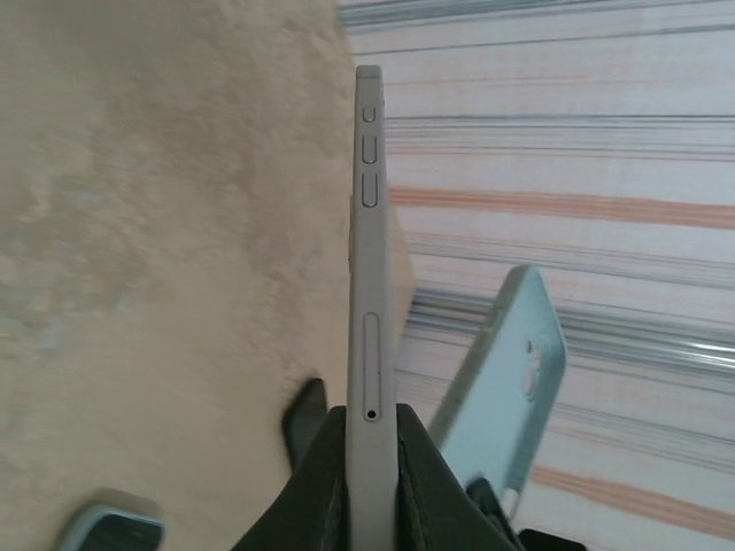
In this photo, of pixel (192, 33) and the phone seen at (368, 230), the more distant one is pixel (192, 33).
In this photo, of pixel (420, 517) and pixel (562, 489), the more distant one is pixel (562, 489).
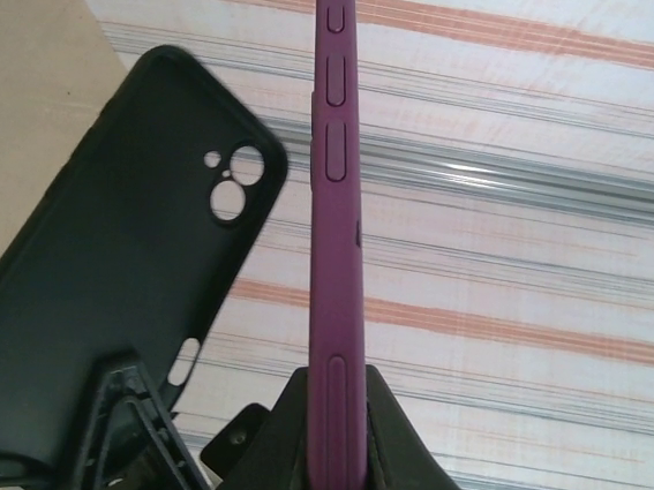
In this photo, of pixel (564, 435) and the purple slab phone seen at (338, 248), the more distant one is pixel (564, 435).
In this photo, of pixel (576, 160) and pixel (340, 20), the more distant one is pixel (576, 160).
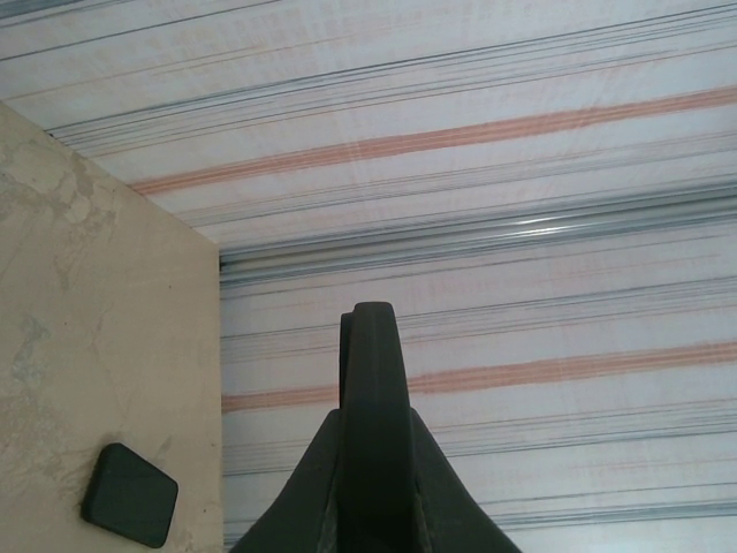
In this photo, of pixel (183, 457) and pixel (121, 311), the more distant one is pixel (183, 457).
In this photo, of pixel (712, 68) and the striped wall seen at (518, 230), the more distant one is the striped wall seen at (518, 230).
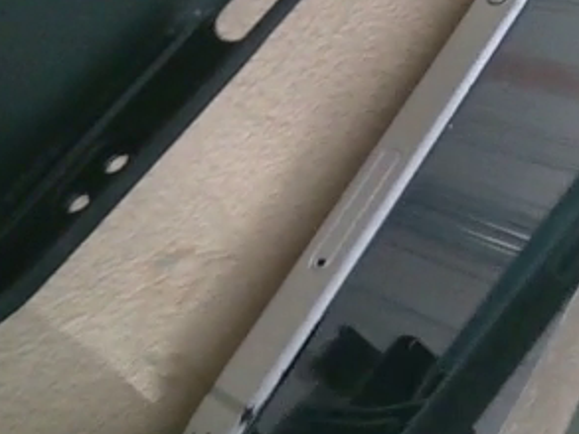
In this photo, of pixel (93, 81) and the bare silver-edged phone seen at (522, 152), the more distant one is the bare silver-edged phone seen at (522, 152).
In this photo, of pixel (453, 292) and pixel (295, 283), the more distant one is pixel (453, 292).
